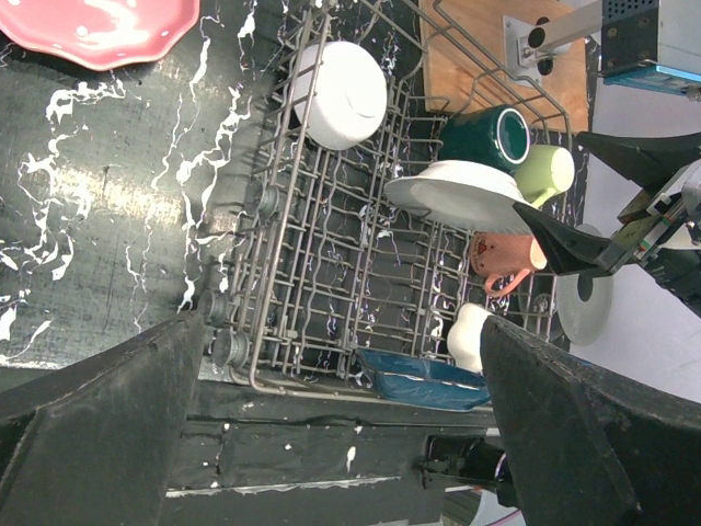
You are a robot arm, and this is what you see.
Would a gripper entering from the right border of the photo reach the pink dotted plate at column 105, row 33 sooner than one entering from the left border?
Answer: no
Sliding the camera sideways to centre the pink dotted plate at column 105, row 33, which way should it move, right or left?
Answer: left
